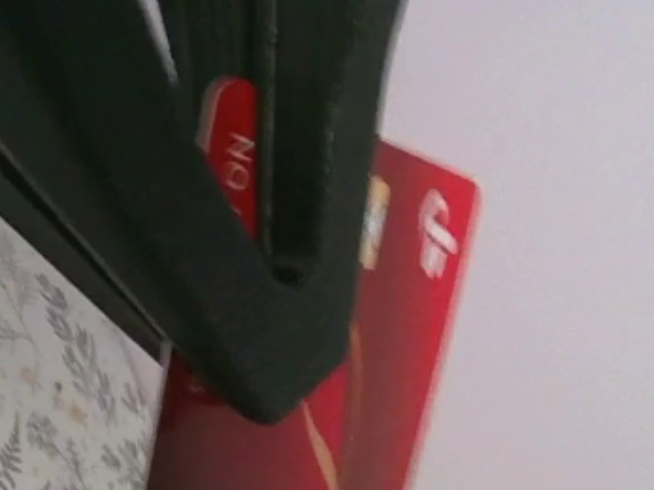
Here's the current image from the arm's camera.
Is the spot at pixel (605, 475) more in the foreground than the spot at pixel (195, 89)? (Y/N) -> N
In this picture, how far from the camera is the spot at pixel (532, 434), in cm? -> 45.4 cm
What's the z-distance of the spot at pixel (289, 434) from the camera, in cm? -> 9.2 cm
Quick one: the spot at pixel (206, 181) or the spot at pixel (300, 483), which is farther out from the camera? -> the spot at pixel (300, 483)
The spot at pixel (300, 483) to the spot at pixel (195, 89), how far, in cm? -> 4.7 cm
